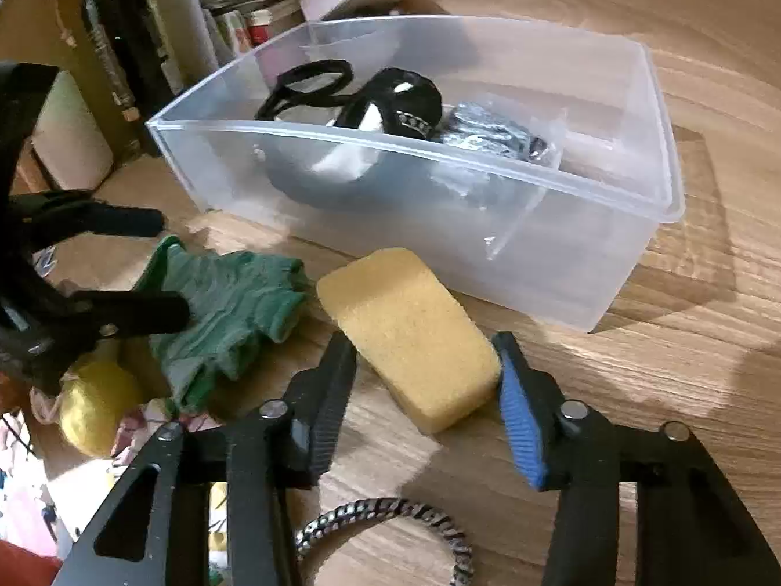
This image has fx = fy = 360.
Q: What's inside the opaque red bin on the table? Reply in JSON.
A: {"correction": "The bin is clear plastic, not opaque red", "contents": ["a black and white item with a black strap", "a clear plastic packet"]}
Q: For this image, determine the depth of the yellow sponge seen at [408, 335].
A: 4.1 inches
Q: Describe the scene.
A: A black gripper reaches over a wood-grain tabletop, with a yellow sponge between its jaws. Behind it is a clear plastic bin holding a black and white item and a plastic packet, with a crumpled green cloth to the left. A black and silver braided loop lies in the foreground, and another black gripper is at the left edge.
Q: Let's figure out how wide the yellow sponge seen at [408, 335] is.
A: 1.3 inches
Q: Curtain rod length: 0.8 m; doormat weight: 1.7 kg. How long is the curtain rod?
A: The curtain rod is 0.8 m long.
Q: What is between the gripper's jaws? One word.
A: Sponge
